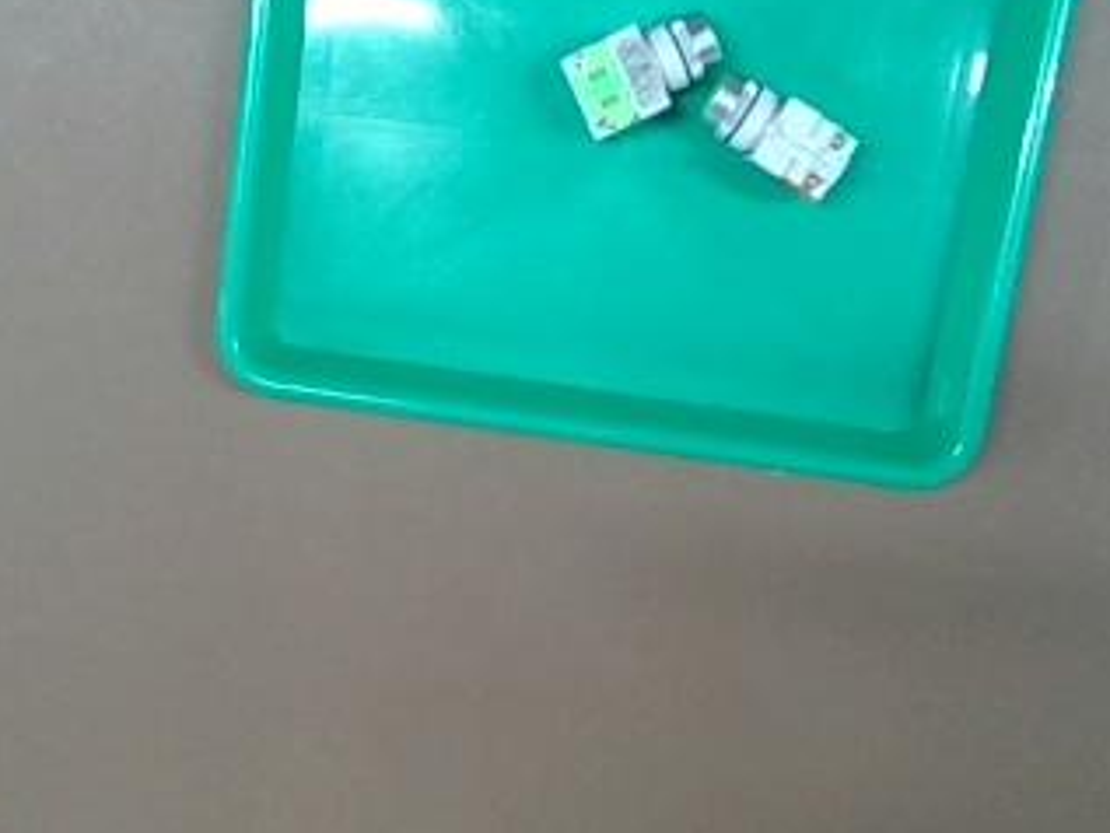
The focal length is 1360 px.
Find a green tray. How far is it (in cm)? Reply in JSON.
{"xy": [498, 257], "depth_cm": 60.8}
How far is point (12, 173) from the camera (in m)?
0.61
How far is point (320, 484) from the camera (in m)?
0.63
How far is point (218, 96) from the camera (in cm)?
60.2
